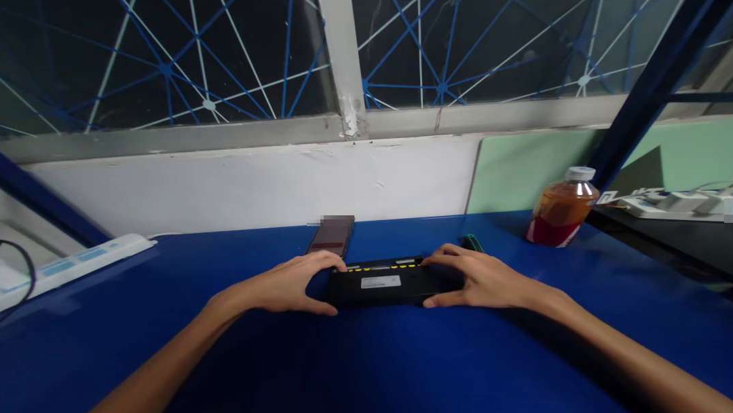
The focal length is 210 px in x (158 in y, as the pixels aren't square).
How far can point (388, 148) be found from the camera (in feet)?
1.303

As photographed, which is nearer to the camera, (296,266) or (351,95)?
(296,266)

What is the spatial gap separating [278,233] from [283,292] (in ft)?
0.766

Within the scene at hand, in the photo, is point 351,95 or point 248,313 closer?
point 248,313

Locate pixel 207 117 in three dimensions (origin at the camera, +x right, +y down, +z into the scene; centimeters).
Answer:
(-33.1, -24.5, 43.6)

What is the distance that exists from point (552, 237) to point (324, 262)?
37.9 cm

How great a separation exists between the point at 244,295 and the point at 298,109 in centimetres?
42.7

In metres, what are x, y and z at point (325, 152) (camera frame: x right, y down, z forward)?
(-0.078, -0.138, 0.397)

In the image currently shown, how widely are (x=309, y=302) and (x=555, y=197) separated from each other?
40.8 centimetres

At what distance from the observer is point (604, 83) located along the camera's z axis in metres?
0.407

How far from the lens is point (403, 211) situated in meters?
0.503

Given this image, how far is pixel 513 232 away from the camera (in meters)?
0.438

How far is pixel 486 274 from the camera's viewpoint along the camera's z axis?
0.803ft

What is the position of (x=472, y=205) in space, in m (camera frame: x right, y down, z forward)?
(0.254, -0.005, 0.487)

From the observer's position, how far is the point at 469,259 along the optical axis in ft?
0.869

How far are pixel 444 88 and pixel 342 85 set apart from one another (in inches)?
8.54

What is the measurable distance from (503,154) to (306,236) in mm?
453

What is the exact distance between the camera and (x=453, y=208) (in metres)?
0.498

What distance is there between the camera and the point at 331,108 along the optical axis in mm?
415

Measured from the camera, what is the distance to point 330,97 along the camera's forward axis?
1.321 ft
